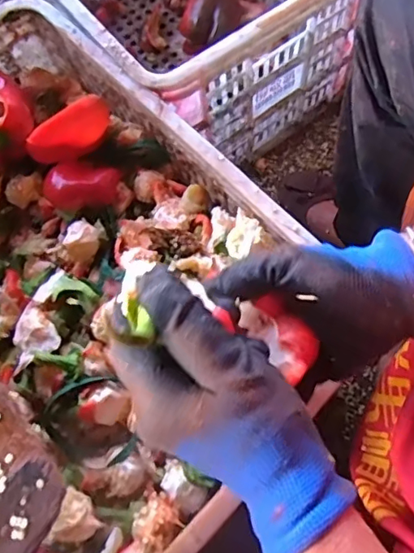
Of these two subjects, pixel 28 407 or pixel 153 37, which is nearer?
pixel 28 407

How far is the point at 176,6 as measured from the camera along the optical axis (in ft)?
2.933

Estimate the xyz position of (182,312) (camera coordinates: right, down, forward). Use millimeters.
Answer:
(-12, 17, 282)

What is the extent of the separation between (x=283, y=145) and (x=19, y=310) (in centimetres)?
45.4

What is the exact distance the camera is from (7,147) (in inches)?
23.23

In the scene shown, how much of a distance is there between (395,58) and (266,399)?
28.2cm

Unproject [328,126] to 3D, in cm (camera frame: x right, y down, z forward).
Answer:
(19.2, -23.7, 81.4)

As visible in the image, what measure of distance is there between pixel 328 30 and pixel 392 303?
458 millimetres

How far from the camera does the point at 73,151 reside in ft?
1.889

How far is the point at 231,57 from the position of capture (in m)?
0.548

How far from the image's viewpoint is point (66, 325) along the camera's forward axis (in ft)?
1.797

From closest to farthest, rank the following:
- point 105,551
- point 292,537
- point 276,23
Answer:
point 292,537
point 105,551
point 276,23

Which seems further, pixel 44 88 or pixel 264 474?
pixel 44 88

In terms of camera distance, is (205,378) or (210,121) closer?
(205,378)

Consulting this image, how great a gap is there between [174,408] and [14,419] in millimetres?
141

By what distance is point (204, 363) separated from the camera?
28.2 cm

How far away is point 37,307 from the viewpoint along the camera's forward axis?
549 mm

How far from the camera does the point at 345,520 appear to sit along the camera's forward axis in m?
0.282

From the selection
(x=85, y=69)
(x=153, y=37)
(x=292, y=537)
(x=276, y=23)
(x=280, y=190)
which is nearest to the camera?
(x=292, y=537)

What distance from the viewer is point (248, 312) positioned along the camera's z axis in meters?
0.367

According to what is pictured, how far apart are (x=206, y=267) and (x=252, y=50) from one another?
24.4 centimetres

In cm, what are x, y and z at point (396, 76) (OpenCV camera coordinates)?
(15.2, -16.0, 40.3)

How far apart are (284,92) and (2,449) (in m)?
0.540
